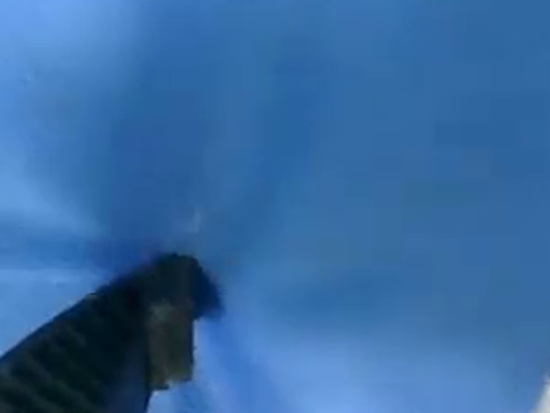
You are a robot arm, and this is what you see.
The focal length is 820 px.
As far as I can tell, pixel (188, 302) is 12.0cm from the camera.
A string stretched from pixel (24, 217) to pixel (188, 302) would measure 3.2cm.
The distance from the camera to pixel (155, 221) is 13.2cm.
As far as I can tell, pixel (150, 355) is 12.0cm from the camera.
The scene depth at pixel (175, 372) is 12.4cm.
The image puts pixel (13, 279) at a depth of 13.8cm.
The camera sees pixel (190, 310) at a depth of 12.0cm.
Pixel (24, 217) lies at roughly 13.1cm from the camera.
